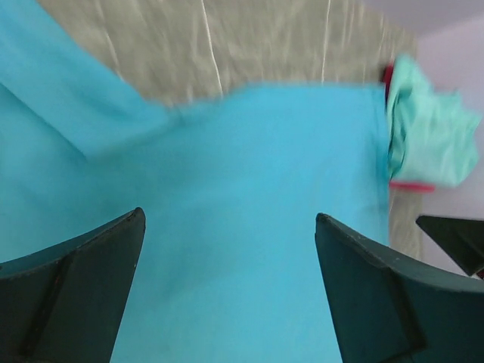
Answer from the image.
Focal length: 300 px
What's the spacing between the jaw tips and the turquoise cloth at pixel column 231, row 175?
0.154 metres

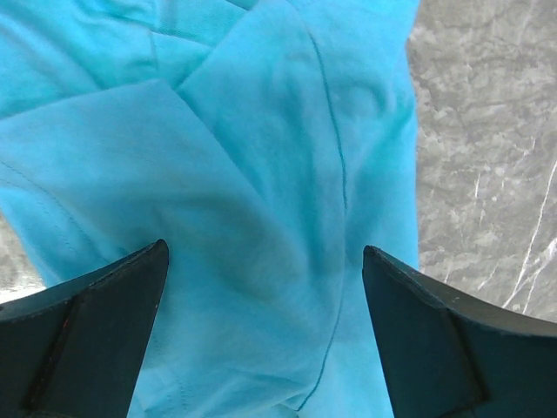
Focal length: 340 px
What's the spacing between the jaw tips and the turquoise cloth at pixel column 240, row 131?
0.054 metres

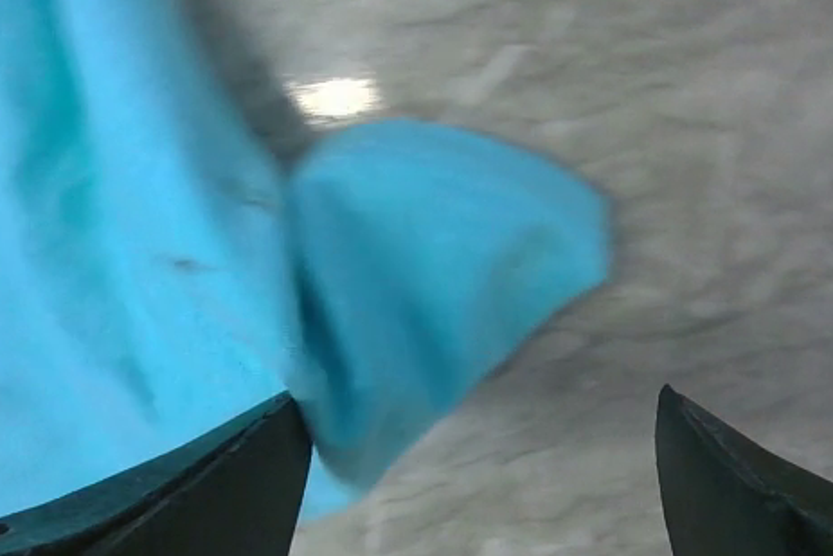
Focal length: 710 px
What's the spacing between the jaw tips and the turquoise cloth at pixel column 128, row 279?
0.098 metres

